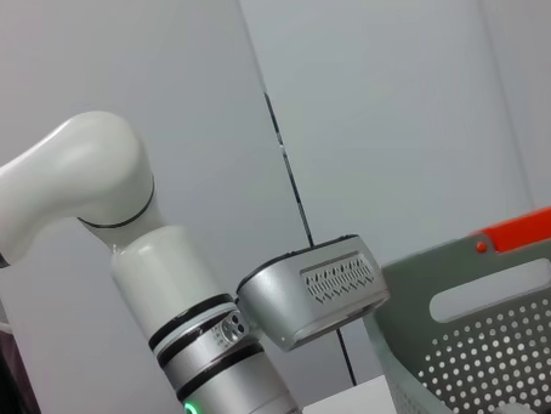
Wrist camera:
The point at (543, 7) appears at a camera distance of 0.80 metres.
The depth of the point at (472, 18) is 0.90 metres.
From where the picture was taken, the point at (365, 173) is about 0.93 metres away.
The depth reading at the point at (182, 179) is 0.92 metres.
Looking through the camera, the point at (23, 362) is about 0.91 metres away.
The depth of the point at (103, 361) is 0.92 metres.
